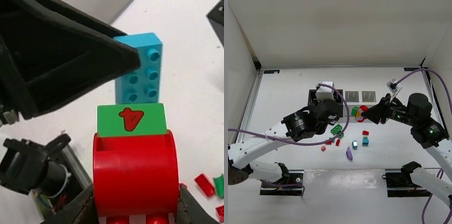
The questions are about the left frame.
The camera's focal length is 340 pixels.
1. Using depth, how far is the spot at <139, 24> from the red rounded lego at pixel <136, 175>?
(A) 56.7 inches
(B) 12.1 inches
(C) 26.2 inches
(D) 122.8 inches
(C) 26.2 inches
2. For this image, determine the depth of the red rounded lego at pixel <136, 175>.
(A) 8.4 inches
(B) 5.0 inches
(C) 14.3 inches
(B) 5.0 inches
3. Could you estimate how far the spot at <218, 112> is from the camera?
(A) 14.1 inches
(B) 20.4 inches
(B) 20.4 inches
